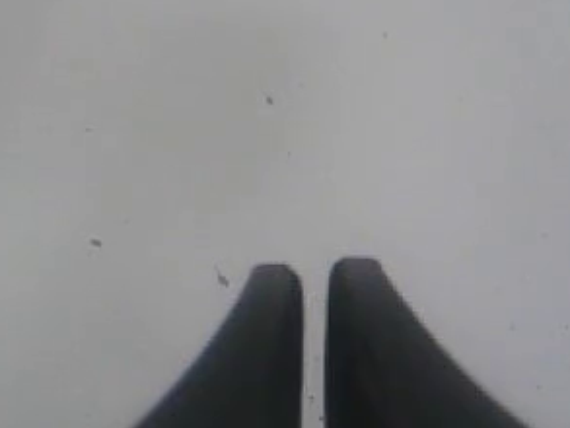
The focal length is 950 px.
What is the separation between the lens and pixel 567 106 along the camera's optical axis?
0.34 m

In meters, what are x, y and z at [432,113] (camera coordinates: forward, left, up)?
(0.344, -0.054, 0.036)

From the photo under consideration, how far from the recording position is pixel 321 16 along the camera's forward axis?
357 mm

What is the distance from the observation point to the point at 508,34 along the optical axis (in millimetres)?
350

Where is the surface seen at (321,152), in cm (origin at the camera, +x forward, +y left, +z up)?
(34.3, -1.3, 2.2)

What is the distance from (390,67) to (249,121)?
0.183 ft

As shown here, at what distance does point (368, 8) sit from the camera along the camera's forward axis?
356 millimetres

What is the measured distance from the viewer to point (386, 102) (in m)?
0.35

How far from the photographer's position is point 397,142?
13.47 inches

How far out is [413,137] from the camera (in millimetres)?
342

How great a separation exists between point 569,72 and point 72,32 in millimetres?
187

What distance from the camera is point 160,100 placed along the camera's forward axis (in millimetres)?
354

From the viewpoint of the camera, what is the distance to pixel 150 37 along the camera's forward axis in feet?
1.18

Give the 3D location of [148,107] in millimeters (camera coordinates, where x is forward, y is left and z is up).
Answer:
(353, 50, 39)
